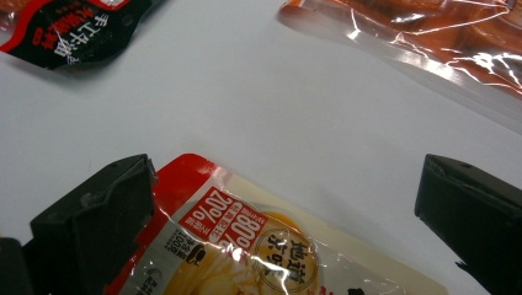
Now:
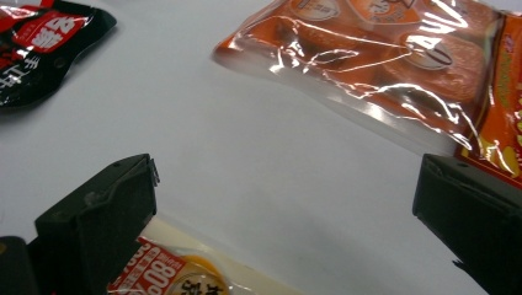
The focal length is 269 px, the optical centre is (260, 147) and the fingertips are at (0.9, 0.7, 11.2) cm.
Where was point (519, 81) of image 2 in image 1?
out of view
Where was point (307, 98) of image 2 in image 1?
[380, 63]
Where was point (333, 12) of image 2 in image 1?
out of view
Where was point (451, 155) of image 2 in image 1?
out of view
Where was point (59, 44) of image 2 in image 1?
[125, 2]
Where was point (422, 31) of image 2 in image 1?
out of view
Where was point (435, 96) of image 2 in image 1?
out of view
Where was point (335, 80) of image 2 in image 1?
[413, 44]
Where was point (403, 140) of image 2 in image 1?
[488, 110]
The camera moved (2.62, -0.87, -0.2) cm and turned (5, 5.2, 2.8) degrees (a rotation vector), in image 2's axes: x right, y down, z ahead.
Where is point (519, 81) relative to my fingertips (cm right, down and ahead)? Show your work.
In image 1: out of view, so can't triangulate
Depth ≈ 17.7 cm
Right of the camera ≈ 17.2 cm
Down from the camera ≈ -4.4 cm
From the fingertips = (right, down, depth) - fingertips = (17.2, -4.4, 17.7) - (0.9, 0.7, 11.2) = (16.3, -5.1, 6.5) cm
Between the fingers? no
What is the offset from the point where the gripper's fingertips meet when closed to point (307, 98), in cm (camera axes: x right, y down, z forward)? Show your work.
In image 1: (380, 63)
Lens distortion: small
With the camera's turn undone = (380, 63) rotated by (-5, -5.2, -2.8) degrees = (346, 86)
Disparity in x = 346 - 307 = 39 px
Pixels from centre = 346 - 260 = 86 px
Depth = (focal length * move right - pixels from centre * move ahead) / disparity = (269 * 2.62 - 86 * (-0.2)) / 39 = (704.78 - (-17.2)) / 39 = 721.98 / 39 = 18.5 cm
Right of the camera = (x - centre x) * depth / focal length = (307 - 260) * 18.5 / 269 = 3.2 cm
Down from the camera = (y - centre y) * depth / focal length = (98 - 147) * 18.5 / 269 = -3.4 cm
From the fingertips = (right, down, depth) - fingertips = (3.2, -3.4, 18.5) - (0.9, 0.7, 11.2) = (2.3, -4.1, 7.3) cm
Between the fingers? no
